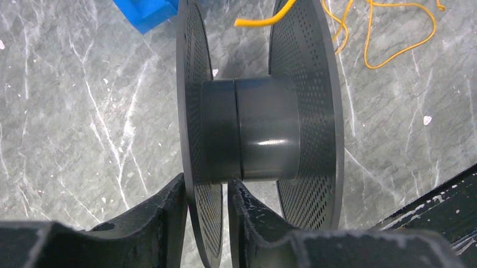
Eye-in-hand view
How much more forward travel do the fingers need to be level with the blue bin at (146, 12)? Measure in cm. Digits only.
=> 17.0
Sideways move to line up with the blue bin, please. Measure in cm.
=> 6.3 to the left
